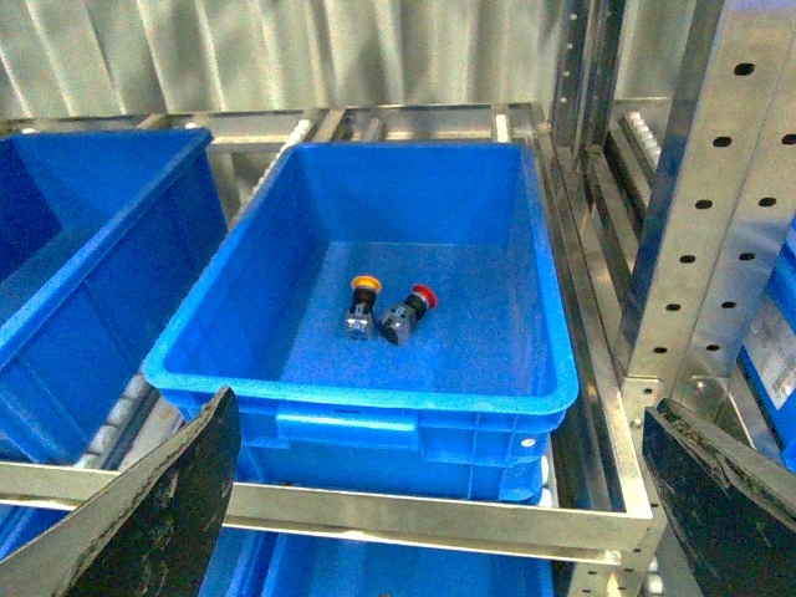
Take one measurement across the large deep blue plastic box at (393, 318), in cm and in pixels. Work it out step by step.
Physical span ≈ 31.5 cm
Opposite edges: (179, 310), (565, 325)
Apparent span = √((565 - 179)² + (325 - 310)²) = 386 px
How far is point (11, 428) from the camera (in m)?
0.44
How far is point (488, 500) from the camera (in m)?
0.43
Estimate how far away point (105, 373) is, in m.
0.53
